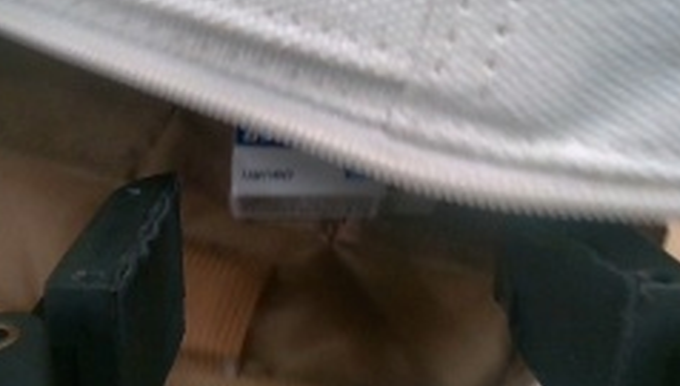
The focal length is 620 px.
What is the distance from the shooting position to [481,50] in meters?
0.068

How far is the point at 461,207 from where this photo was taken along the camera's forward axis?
0.137 meters

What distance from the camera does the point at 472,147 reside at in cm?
7.1

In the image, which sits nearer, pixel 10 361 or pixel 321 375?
pixel 10 361

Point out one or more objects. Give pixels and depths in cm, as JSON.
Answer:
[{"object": "small sewn label", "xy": [298, 175], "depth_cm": 12.9}]

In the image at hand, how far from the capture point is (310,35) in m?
0.072

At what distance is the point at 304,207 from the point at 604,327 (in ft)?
0.222

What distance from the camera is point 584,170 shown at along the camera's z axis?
0.227ft

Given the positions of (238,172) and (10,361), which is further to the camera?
(238,172)

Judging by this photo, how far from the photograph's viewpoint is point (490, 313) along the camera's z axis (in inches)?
5.02

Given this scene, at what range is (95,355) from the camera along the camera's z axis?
66 millimetres

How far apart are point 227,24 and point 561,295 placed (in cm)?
5.6

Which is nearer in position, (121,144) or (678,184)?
(678,184)

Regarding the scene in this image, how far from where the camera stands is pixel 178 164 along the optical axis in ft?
0.457

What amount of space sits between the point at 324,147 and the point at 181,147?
0.074 meters

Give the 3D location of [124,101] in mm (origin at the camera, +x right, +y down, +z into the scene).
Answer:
(-52, -22, 144)

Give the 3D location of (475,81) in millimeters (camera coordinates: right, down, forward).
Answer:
(15, -12, 69)

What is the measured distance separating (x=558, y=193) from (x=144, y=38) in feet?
0.177
